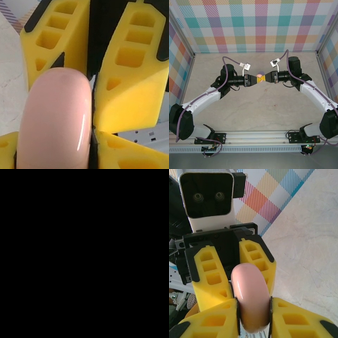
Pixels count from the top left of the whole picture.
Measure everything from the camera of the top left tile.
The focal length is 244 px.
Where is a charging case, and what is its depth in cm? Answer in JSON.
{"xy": [54, 121], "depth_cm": 6.5}
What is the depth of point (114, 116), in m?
0.091
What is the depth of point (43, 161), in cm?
6.3
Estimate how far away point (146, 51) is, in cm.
9.8
